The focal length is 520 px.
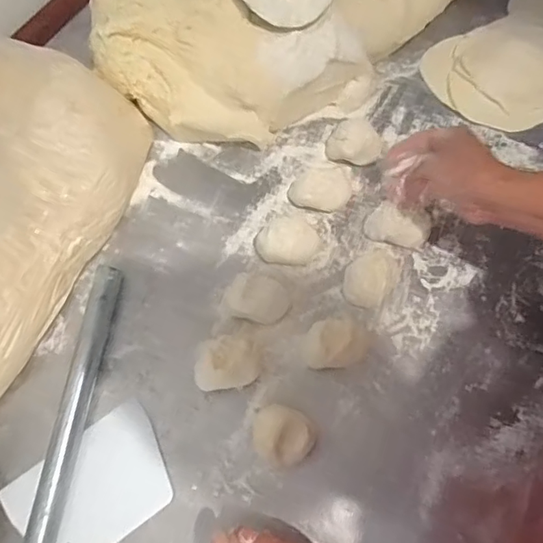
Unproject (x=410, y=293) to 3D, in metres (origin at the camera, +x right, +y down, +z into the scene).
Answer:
(0.145, 0.023, 0.541)

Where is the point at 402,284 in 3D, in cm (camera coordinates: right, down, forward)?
(13.8, 1.3, 54.4)

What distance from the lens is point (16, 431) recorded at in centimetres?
51.6

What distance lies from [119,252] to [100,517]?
0.26 meters

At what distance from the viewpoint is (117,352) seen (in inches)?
20.78

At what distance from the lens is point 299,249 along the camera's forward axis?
20.99 inches

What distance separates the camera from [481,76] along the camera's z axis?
2.016 feet

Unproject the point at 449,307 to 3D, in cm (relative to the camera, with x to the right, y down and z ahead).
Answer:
(18.4, 3.7, 53.5)

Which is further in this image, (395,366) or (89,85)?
(89,85)

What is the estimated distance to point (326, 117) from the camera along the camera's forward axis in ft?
2.06

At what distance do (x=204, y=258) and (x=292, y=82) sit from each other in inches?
8.42

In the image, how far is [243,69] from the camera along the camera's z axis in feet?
1.79

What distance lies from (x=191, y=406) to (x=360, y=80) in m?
0.41

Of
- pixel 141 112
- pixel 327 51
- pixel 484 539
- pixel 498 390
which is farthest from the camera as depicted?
pixel 141 112

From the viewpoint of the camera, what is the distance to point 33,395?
525 millimetres

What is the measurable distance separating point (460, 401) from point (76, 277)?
0.42m

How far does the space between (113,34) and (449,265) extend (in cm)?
45.2

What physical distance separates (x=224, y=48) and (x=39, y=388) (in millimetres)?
400

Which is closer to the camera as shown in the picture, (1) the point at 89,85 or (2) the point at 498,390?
(2) the point at 498,390

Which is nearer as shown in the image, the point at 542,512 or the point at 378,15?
the point at 542,512

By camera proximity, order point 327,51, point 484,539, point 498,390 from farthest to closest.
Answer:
point 327,51 > point 498,390 > point 484,539

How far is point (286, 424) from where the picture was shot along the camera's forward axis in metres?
0.46

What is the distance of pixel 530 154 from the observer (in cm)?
59.3
